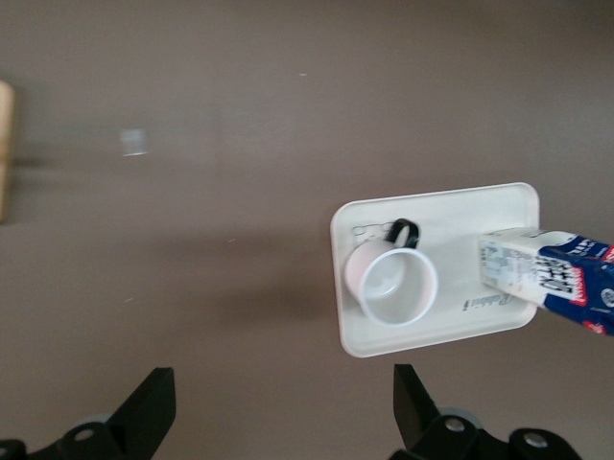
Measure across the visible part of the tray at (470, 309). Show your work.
Physical span ≈ 22.1 cm
Edge pixels: (431, 193), (448, 341)
Apparent span = √((448 − 431)² + (341 − 193)²) = 149 px
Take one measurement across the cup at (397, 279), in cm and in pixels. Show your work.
Physical span ≈ 11.4 cm
Edge pixels: (372, 241), (421, 316)
Apparent span = √((421 − 372)² + (316 − 241)²) = 90 px
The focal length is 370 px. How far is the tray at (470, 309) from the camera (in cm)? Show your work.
Depth = focal length × physical span ÷ apparent span = 370 × 22.1 ÷ 149 = 54.9 cm
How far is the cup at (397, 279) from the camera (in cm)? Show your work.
Depth = focal length × physical span ÷ apparent span = 370 × 11.4 ÷ 90 = 46.9 cm
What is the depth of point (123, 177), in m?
0.439
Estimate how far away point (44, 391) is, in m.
0.459
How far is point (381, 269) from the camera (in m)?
0.514
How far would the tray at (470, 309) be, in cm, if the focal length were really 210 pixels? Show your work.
Depth = focal length × physical span ÷ apparent span = 210 × 22.1 ÷ 149 = 31.1 cm
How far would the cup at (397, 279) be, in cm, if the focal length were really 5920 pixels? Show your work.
Depth = focal length × physical span ÷ apparent span = 5920 × 11.4 ÷ 90 = 749.9 cm
